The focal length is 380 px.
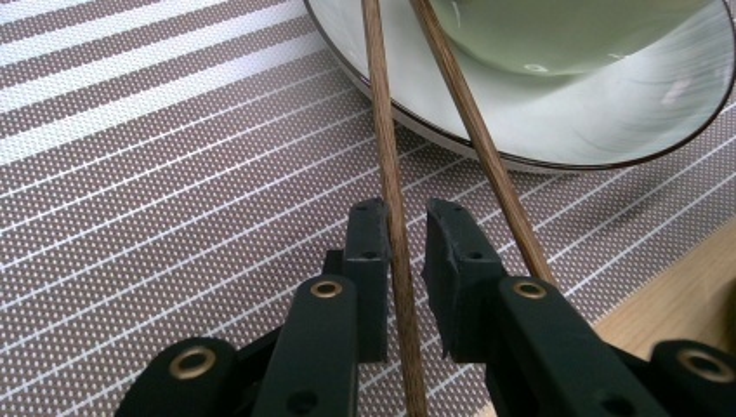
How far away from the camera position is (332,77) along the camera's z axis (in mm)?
163

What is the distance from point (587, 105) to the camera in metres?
0.16

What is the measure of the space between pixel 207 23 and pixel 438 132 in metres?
0.12

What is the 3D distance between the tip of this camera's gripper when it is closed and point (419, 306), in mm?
23

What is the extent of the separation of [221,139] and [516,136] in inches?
4.57

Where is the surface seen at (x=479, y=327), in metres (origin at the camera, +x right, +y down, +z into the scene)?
(0.022, 0.024, 0.075)

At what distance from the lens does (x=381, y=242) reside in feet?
0.26

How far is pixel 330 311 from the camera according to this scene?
0.06 m

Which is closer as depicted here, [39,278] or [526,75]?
[39,278]

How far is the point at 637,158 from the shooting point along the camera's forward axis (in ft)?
0.40

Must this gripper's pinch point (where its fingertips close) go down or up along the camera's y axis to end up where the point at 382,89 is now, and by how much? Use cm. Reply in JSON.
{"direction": "up", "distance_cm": 3.9}

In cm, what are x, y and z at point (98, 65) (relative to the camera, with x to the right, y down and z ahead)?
(-11.0, -5.9, 15.2)

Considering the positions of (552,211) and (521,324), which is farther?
(552,211)

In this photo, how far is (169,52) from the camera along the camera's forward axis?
6.23 inches

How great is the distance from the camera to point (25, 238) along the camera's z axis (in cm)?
12.4

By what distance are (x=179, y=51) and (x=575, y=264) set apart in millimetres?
182

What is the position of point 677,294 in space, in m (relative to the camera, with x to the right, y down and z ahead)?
(0.116, 0.032, 0.141)

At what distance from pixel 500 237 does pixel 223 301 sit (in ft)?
0.33

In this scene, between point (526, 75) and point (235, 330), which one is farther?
point (526, 75)

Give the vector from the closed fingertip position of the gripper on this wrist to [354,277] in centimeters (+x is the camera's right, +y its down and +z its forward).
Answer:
(-1.2, 0.6, -4.0)

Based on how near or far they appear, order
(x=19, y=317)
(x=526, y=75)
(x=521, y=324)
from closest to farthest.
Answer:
(x=521, y=324), (x=19, y=317), (x=526, y=75)

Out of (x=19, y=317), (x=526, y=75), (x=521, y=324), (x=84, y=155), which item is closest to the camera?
(x=521, y=324)

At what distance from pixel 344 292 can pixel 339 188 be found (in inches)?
3.05

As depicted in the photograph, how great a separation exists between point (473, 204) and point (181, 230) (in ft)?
0.35

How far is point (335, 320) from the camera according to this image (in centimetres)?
6.2

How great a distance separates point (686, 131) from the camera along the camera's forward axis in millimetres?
131

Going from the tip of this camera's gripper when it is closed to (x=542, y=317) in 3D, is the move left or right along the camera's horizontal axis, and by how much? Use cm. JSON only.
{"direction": "right", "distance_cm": 1.9}
